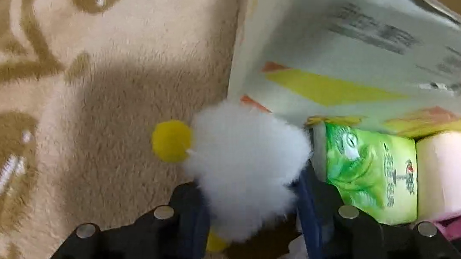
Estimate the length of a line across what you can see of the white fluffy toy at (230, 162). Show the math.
Actual span ≈ 4.3 cm
Edges: (199, 186), (286, 122)
Span in pixels = √((286 - 199)² + (186 - 122)²) = 108 px
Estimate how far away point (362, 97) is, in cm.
9.6
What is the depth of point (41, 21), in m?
0.150
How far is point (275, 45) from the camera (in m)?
0.072
